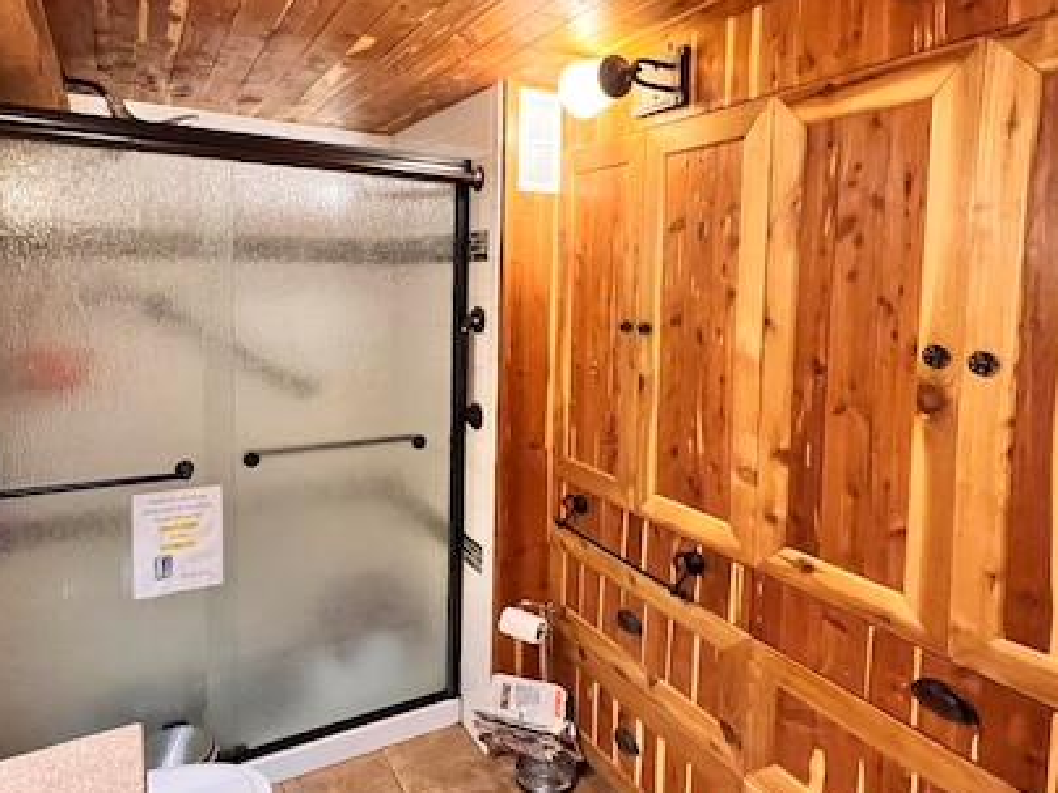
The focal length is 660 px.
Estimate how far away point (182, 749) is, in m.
1.86
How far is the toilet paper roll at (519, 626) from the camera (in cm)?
201.6
